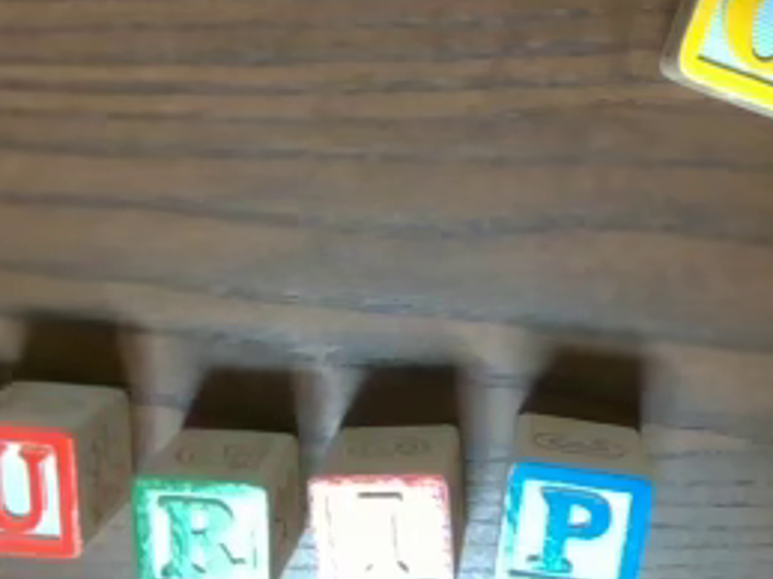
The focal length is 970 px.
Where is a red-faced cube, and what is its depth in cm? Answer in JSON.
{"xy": [34, 446], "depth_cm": 20.8}
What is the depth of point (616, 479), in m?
0.201
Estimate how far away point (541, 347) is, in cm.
22.6
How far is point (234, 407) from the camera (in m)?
0.235
